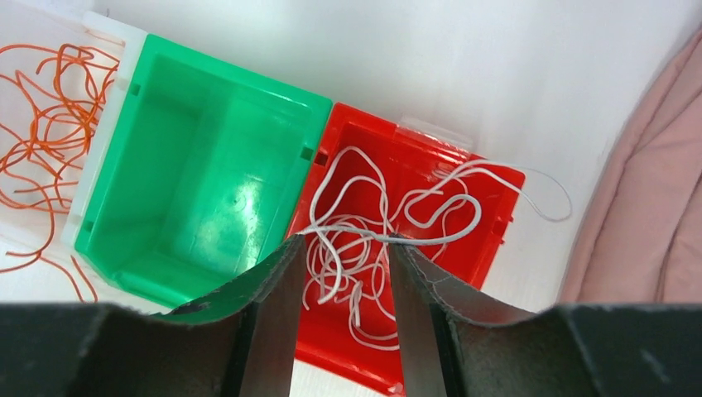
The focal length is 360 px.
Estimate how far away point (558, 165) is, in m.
0.280
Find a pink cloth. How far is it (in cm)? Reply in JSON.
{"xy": [637, 250], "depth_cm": 26.3}
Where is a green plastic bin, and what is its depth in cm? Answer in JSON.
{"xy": [210, 155], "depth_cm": 29.1}
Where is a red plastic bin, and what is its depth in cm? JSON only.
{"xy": [349, 361], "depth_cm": 25.2}
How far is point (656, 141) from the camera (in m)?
0.257
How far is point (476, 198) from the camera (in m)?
0.239
